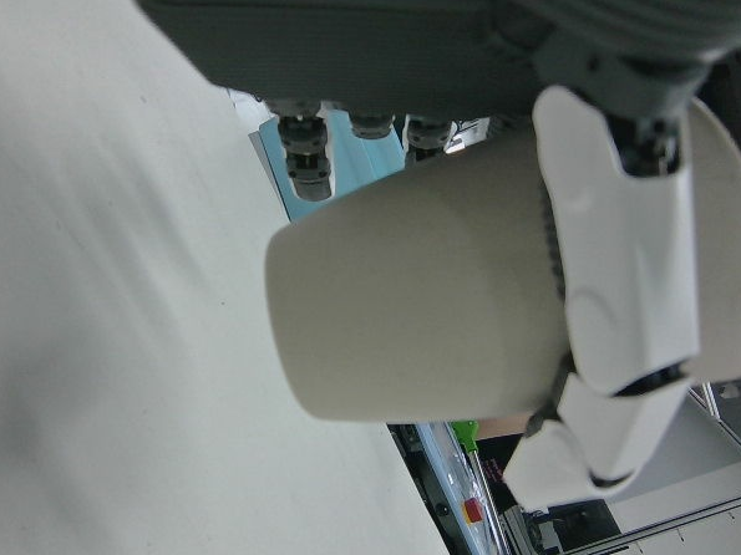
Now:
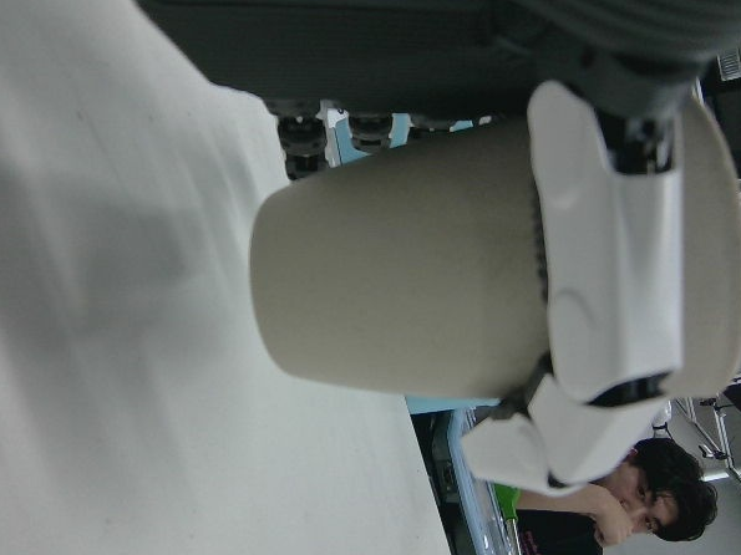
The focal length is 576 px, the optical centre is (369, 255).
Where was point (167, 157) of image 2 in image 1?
[91, 199]
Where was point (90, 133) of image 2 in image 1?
[19, 201]
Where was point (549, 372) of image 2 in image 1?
on the gripper
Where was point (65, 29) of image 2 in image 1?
out of view
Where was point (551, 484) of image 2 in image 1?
on the gripper
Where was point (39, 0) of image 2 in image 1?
out of view
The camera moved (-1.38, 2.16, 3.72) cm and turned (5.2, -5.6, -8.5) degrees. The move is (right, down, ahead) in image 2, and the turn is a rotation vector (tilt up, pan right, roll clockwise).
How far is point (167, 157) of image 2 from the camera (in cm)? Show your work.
Same point in image 1: (91, 199)
Lens distortion: small
With the camera's turn undone = (91, 199) rotated by (-5.2, 5.6, 8.5) degrees = (166, 218)
Parallax in y = 218 - 157 = 61 px
Pixels from centre = 218 - 255 = -37 px
Depth = (focal length * move down - pixels from centre * move ahead) / parallax = (576 * 2.16 - (-37) * 3.72) / 61 = (1244.16 - (-137.64)) / 61 = 1381.8 / 61 = 22.7 cm
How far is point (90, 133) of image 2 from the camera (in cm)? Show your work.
Same point in image 1: (19, 201)
Lens distortion: small
With the camera's turn undone = (19, 201) rotated by (-5.2, 5.6, 8.5) degrees = (101, 211)
Parallax in y = 211 - 133 = 78 px
Pixels from centre = 211 - 255 = -44 px
Depth = (focal length * move down - pixels from centre * move ahead) / parallax = (576 * 2.16 - (-44) * 3.72) / 78 = (1244.16 - (-163.68)) / 78 = 1407.84 / 78 = 18.0 cm
